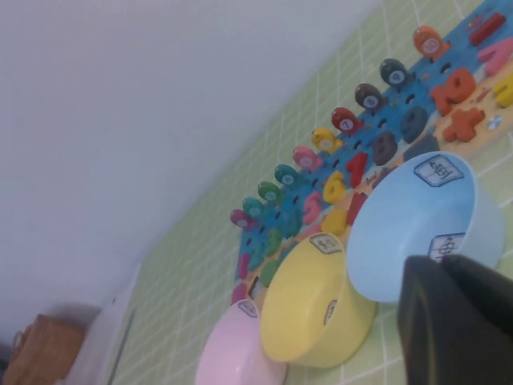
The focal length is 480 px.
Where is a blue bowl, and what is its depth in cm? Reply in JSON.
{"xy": [401, 217], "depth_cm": 40.5}
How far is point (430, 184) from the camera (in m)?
0.385
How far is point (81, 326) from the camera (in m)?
1.393
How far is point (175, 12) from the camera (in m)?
0.799
